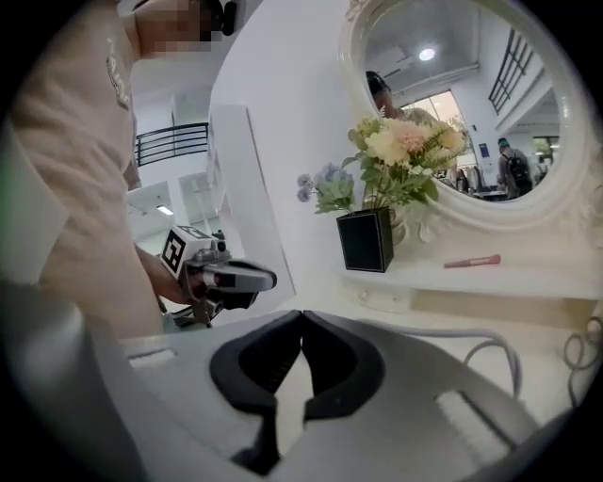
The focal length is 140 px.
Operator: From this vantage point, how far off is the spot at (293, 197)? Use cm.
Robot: ~69.3 cm
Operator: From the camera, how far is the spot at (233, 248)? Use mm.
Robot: ~1489 mm
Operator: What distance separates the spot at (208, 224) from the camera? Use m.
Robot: ~3.245 m
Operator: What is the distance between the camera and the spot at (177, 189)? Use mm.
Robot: ~2231 mm
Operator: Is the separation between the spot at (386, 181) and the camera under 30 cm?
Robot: Yes
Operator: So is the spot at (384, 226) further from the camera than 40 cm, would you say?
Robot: No
